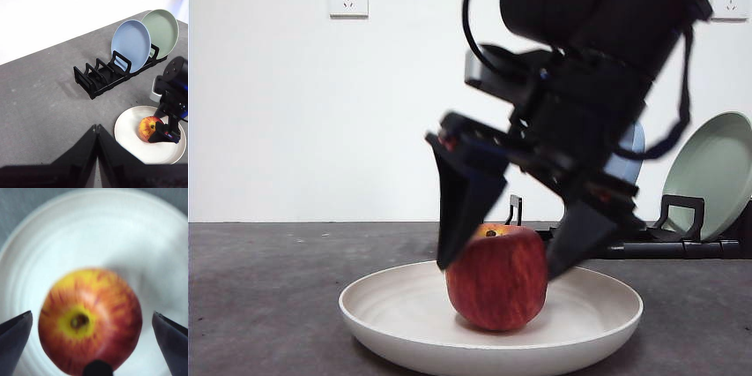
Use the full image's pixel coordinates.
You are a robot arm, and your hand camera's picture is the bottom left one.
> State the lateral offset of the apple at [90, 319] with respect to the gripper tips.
Left 0.3 centimetres.
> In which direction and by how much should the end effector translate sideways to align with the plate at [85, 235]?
Left 1.0 centimetres.
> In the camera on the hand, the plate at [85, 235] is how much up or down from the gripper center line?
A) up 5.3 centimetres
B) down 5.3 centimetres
A
